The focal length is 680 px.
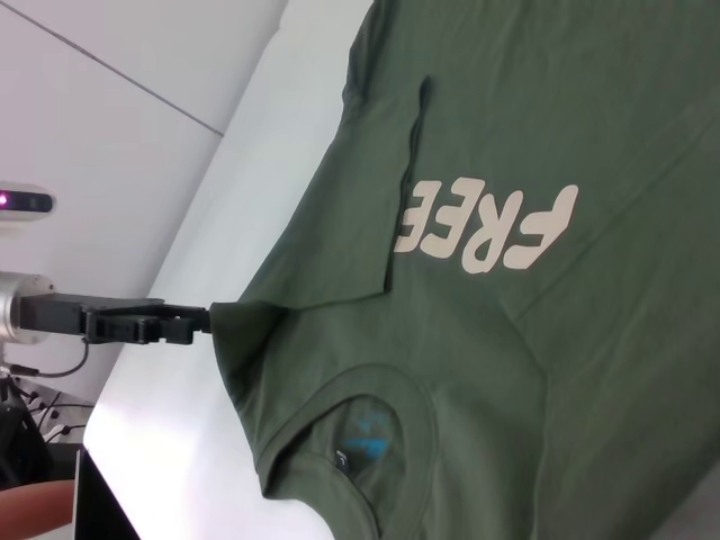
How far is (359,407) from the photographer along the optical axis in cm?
41.7

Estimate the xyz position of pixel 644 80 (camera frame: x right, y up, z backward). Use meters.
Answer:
(0.142, 0.098, -0.352)

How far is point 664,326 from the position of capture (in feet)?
0.935

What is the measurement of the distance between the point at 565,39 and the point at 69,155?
0.687m

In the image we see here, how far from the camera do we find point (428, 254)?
439 mm

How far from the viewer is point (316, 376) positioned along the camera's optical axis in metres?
0.475

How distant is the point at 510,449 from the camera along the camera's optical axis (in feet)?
1.033

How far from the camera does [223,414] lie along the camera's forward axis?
572 mm

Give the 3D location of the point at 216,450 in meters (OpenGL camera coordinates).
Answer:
(-0.121, -0.144, -0.554)

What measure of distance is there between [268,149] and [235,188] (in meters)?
0.070

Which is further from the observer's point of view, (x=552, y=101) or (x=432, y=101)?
(x=432, y=101)

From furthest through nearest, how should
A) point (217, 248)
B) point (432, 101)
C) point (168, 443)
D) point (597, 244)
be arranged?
point (217, 248)
point (168, 443)
point (432, 101)
point (597, 244)

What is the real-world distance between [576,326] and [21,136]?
0.778m

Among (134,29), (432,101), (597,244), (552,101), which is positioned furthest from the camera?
(134,29)

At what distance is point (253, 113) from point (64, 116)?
0.239 meters

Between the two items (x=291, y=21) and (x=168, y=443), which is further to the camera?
(x=291, y=21)

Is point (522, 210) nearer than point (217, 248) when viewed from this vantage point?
Yes

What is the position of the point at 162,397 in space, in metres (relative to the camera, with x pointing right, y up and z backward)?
(-0.209, -0.129, -0.703)

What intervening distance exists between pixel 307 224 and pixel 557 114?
253 millimetres

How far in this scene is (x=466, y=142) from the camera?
46.1cm

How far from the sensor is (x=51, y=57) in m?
0.867

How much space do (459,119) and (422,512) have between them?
0.268 metres

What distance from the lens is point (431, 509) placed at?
0.336 metres
